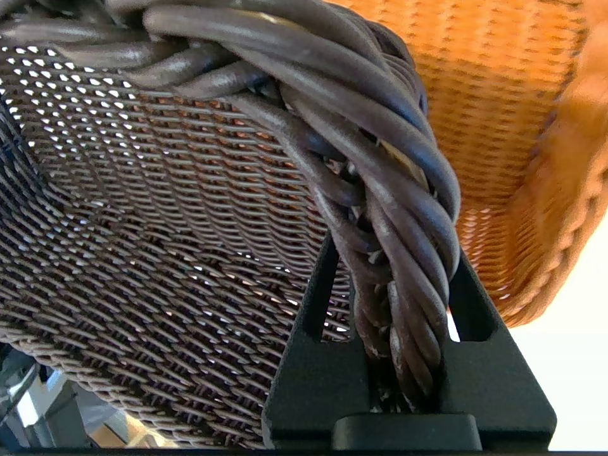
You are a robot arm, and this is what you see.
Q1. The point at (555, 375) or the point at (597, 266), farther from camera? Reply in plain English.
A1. The point at (555, 375), it's more distant.

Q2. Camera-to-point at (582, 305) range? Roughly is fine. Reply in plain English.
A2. The point at (582, 305) sits about 11 inches away.

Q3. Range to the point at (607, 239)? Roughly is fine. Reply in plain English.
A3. It's 10 inches away.

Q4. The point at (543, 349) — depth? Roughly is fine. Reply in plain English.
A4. I'd say 12 inches.

